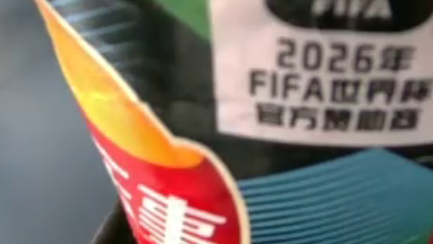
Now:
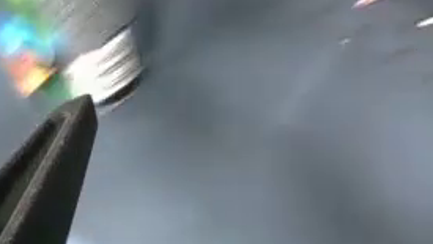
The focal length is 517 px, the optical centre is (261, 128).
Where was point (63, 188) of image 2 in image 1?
on the gripper
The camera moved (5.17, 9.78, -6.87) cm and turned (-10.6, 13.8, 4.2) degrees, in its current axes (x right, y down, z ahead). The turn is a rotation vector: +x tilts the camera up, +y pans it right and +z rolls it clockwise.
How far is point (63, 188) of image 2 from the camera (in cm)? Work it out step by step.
Same point in image 1: it moves with the camera, so can't triangulate
Depth: about 10.3 cm
